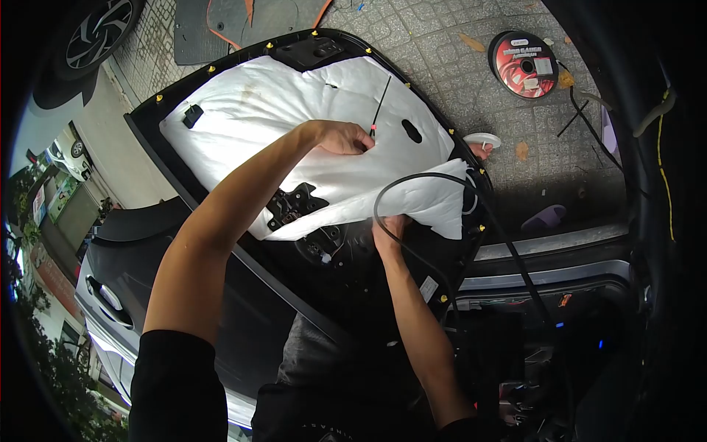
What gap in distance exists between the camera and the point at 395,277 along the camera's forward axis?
0.406 meters

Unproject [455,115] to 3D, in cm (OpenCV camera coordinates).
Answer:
(34.6, -37.5, 64.0)

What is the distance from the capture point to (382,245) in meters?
0.424

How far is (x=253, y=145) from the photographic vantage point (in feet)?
1.168

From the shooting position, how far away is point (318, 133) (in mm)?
316

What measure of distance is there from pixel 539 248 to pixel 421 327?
1.740ft

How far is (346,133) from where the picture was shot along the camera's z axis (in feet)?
1.168

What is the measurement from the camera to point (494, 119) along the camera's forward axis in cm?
58.5

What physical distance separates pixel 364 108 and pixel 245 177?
12.44 inches

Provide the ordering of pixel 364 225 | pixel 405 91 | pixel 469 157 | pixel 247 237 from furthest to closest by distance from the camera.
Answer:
pixel 469 157 > pixel 405 91 > pixel 364 225 > pixel 247 237

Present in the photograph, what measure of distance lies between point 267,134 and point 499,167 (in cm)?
80.1

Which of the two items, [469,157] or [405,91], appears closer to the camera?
[405,91]

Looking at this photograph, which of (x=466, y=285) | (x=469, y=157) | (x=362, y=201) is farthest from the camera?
(x=466, y=285)

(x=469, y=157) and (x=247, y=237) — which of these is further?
(x=469, y=157)

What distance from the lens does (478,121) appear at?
62.2 cm

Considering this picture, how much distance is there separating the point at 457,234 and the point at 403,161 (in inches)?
10.07

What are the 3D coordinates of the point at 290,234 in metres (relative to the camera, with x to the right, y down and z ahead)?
(-0.108, 0.013, 0.382)

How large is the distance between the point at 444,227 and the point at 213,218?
460 mm

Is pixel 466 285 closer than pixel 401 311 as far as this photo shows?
No

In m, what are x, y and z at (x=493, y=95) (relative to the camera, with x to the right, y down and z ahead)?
(0.445, -0.415, 0.527)

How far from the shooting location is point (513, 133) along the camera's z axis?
587 mm

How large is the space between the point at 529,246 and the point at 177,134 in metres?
1.011

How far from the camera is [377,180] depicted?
15.42 inches
